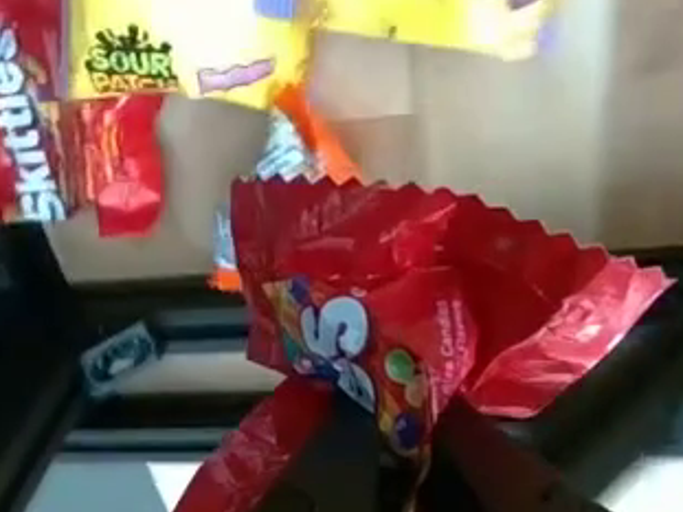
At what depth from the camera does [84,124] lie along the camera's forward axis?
20.4 centimetres

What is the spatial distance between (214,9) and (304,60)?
0.027 metres

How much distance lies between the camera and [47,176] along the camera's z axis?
21.5cm

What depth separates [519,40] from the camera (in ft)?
0.580

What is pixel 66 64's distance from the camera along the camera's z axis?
0.193 metres

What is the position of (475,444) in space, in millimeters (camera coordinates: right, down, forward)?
(16, 22, 83)

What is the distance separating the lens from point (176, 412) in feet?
0.851

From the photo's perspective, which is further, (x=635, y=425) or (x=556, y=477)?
(x=635, y=425)

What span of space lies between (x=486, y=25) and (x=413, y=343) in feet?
0.365

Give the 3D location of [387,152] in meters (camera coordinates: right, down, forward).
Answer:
(0.014, -0.030, 0.211)

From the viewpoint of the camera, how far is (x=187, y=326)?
0.231 meters

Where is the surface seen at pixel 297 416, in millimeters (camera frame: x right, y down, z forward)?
(-6, 23, 101)

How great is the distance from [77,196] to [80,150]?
15mm

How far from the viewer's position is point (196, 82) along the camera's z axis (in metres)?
0.187

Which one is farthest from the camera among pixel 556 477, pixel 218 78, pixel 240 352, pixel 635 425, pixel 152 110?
pixel 240 352

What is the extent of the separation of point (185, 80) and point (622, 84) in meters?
0.116

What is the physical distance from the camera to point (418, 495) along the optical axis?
0.295 feet

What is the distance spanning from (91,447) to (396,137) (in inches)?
6.35

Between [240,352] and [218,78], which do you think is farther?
[240,352]

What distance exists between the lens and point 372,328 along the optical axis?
0.291 feet

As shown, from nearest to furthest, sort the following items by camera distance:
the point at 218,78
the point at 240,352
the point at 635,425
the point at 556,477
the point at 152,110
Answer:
the point at 556,477 → the point at 635,425 → the point at 218,78 → the point at 152,110 → the point at 240,352

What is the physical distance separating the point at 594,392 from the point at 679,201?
0.073m

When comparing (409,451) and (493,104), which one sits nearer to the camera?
(409,451)
